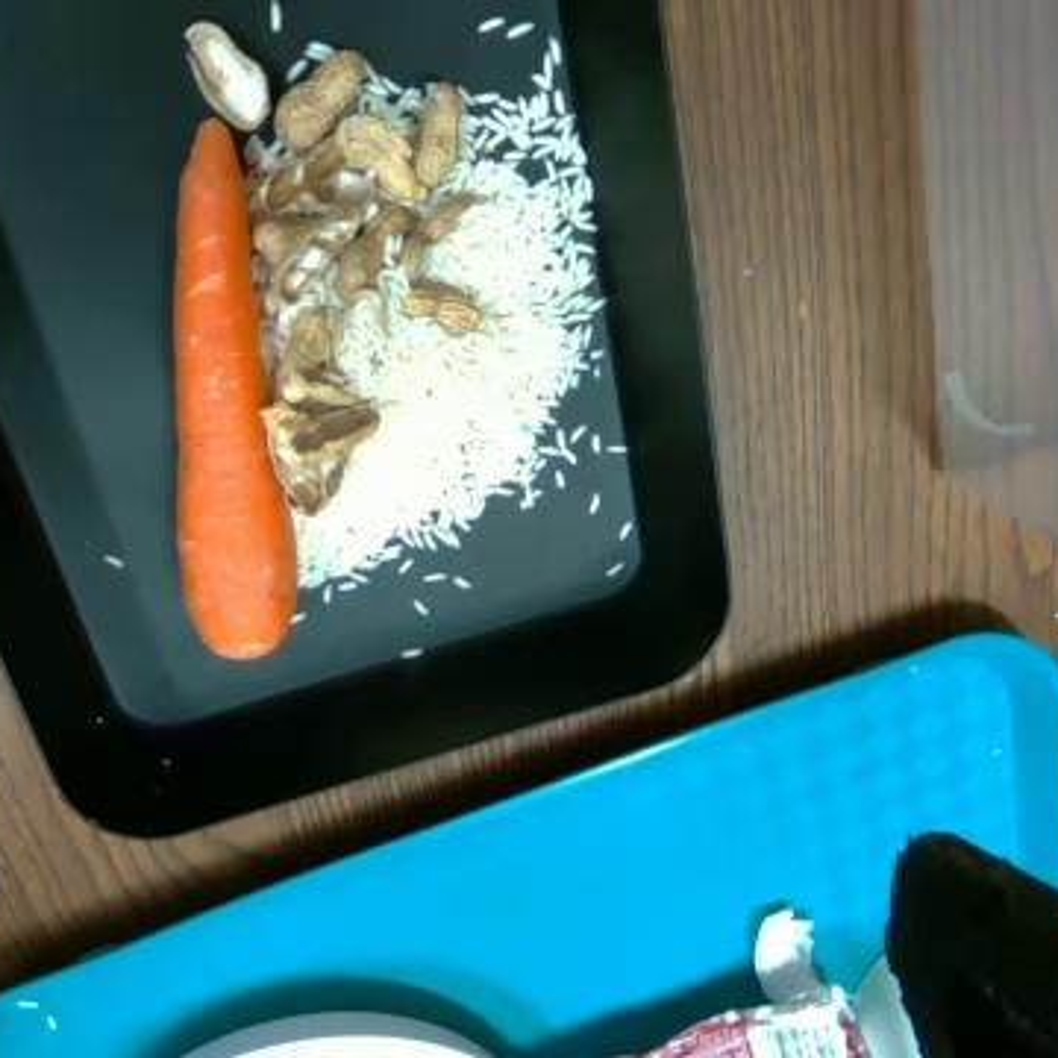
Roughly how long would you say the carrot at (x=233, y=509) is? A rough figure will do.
approx. 12cm
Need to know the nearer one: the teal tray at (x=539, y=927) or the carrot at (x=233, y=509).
the carrot
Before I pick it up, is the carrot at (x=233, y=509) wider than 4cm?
no
